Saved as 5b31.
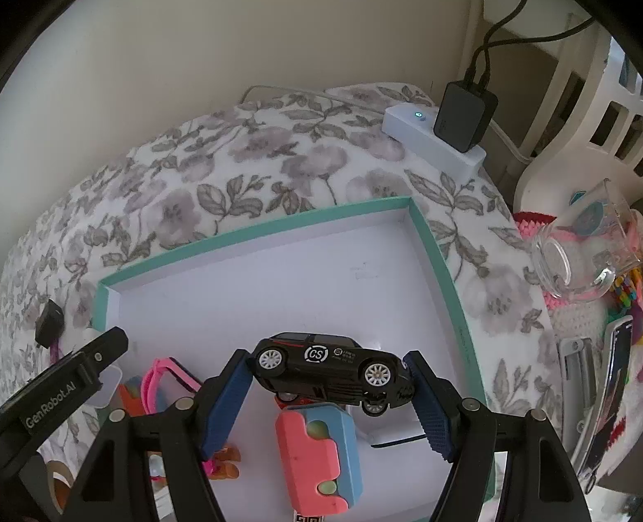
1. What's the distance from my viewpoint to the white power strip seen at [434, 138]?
21.1 centimetres
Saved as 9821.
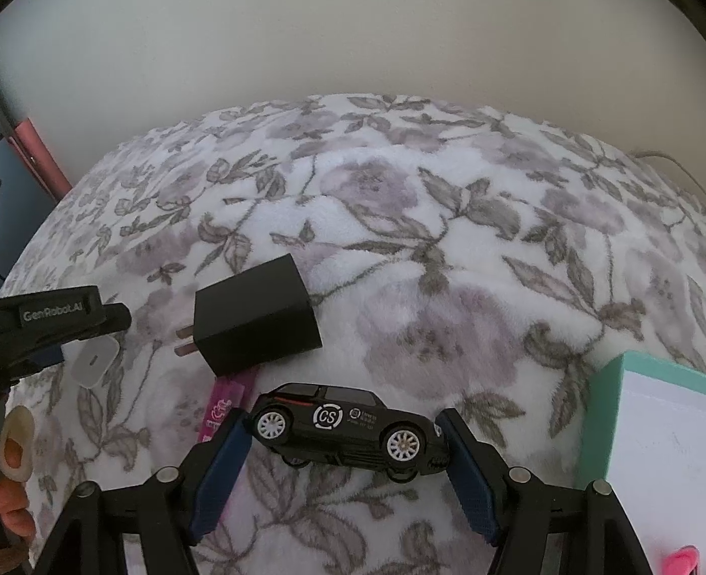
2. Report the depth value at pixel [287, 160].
24.8 centimetres
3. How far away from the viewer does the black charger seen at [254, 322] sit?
11.2 centimetres
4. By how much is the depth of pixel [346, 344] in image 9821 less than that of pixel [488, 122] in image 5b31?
3.2 centimetres
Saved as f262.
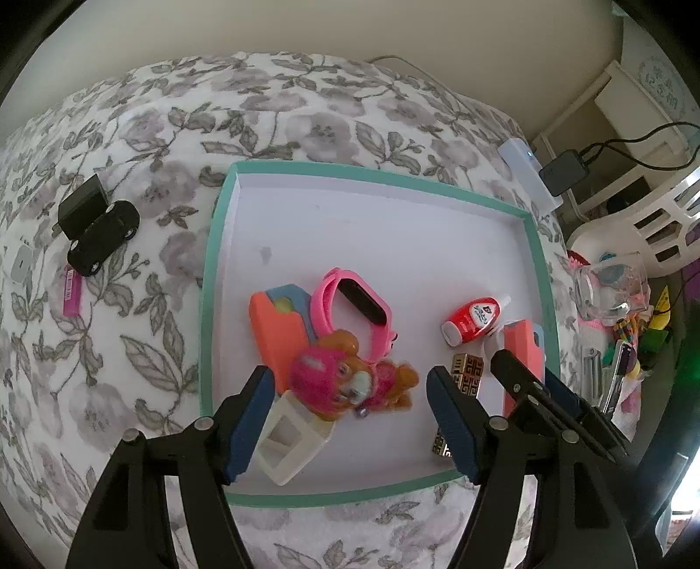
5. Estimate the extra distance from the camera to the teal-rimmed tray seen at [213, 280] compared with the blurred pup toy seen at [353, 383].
2.8 centimetres
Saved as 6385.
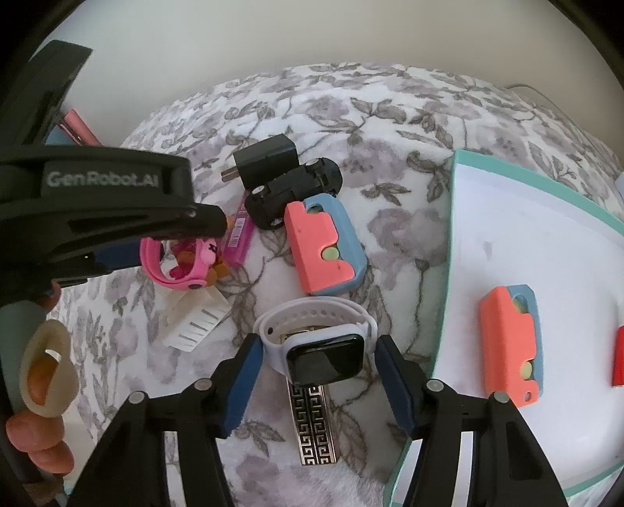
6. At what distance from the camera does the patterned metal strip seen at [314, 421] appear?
11.2 centimetres
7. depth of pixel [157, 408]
6.1 centimetres
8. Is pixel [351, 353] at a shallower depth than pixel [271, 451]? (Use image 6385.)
Yes
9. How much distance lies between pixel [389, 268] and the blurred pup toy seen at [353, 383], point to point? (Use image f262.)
10.4 centimetres
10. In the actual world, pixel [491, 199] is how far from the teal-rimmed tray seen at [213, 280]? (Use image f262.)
23.8 centimetres
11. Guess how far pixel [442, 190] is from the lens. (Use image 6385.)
15.8 centimetres
